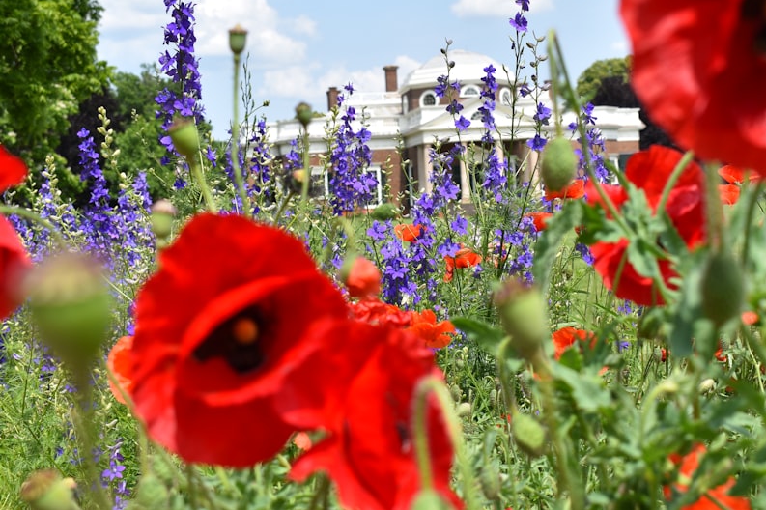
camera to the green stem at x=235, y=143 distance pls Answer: The camera is 101.4 centimetres from the green stem at x=235, y=143.
